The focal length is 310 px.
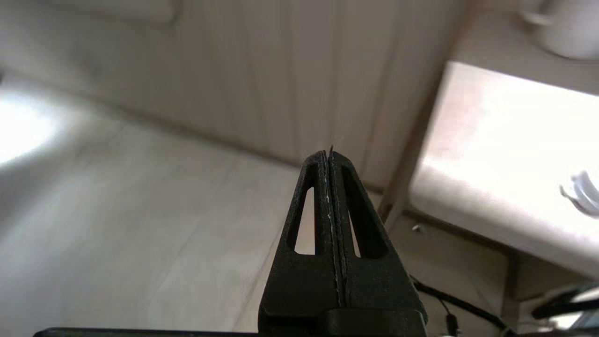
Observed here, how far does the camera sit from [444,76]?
426mm

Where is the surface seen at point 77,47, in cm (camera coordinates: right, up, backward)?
(-79.1, 44.5, -113.8)

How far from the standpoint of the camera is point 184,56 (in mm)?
927

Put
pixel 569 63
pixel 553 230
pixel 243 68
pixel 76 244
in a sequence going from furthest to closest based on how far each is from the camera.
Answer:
pixel 76 244
pixel 243 68
pixel 569 63
pixel 553 230

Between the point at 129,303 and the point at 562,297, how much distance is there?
1.230 metres

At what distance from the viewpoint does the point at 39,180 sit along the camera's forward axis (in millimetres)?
1290

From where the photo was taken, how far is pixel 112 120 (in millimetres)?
1441

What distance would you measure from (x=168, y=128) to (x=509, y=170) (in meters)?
1.301

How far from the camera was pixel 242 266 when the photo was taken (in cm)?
101.1

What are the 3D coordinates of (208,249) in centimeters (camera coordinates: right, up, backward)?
(-29.2, -27.3, -105.1)

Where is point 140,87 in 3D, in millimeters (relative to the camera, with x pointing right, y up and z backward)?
(-582, 311, -1175)

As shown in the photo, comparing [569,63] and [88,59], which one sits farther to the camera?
[88,59]

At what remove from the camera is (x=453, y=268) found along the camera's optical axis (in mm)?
971

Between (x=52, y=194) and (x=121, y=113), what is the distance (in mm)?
440

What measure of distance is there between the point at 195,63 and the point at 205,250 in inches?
23.78

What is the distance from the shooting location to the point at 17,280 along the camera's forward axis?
1047mm

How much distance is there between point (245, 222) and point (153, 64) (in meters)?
0.609

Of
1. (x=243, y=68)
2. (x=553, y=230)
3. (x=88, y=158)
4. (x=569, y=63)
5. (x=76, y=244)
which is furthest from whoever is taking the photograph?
(x=88, y=158)

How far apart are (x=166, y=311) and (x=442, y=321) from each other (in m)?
0.840

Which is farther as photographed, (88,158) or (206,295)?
(88,158)

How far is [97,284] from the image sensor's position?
3.352ft

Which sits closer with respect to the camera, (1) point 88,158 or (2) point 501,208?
(2) point 501,208

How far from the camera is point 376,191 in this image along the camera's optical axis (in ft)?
3.639
